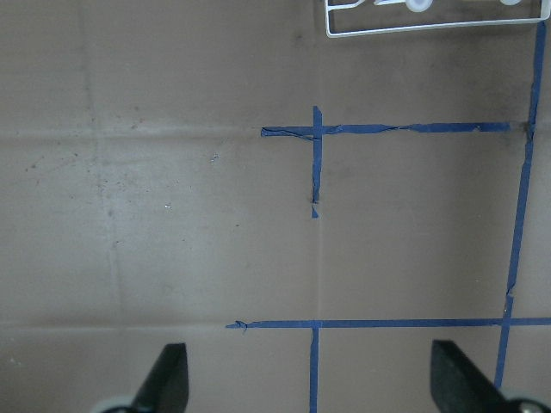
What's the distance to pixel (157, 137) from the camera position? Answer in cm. Looks like 45.4 cm.
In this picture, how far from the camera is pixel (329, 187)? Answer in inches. Close to 18.3 in.
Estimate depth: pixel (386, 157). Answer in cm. I'd estimate 45.6 cm.
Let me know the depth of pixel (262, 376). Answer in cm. 52.4 cm from the camera.
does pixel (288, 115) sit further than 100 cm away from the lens Nope.
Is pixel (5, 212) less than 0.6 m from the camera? Yep.
